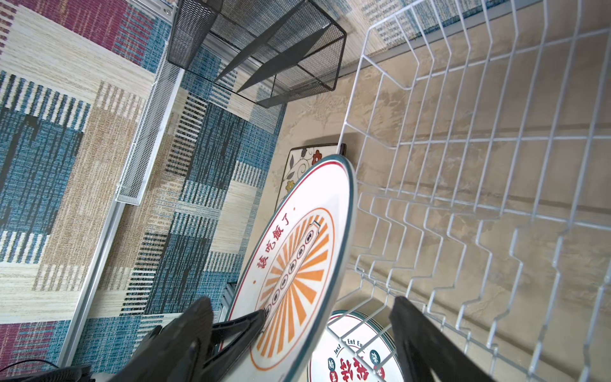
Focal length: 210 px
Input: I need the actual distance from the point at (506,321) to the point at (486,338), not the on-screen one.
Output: about 3.0 centimeters
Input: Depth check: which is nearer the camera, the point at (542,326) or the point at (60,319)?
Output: the point at (542,326)
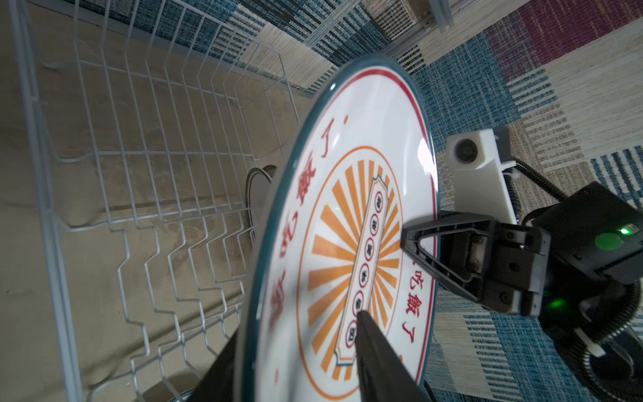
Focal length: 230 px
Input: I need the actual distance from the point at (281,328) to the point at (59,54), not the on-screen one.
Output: about 41.4 centimeters
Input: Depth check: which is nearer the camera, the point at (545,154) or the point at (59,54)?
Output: the point at (59,54)
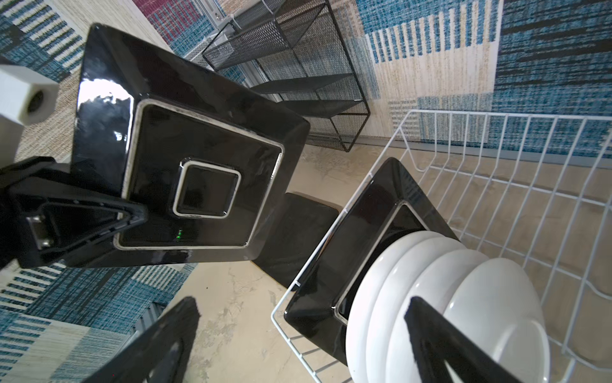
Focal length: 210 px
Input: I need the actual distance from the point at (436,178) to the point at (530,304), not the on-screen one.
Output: about 27.6 centimeters
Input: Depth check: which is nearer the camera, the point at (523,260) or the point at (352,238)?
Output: the point at (352,238)
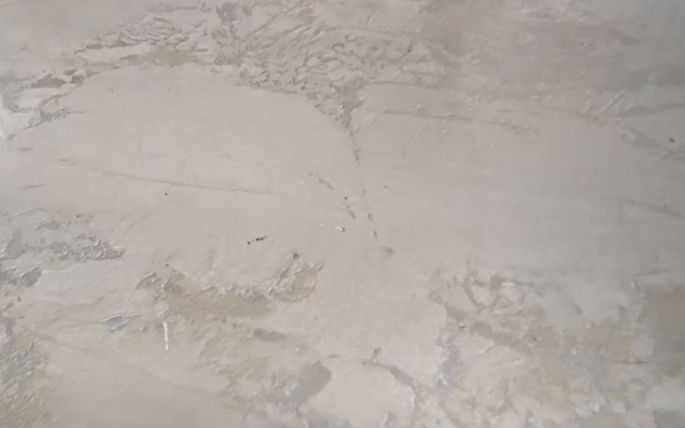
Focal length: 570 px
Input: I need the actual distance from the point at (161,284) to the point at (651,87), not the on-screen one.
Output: about 27.1 centimeters
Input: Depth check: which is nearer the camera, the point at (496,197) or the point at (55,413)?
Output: the point at (55,413)
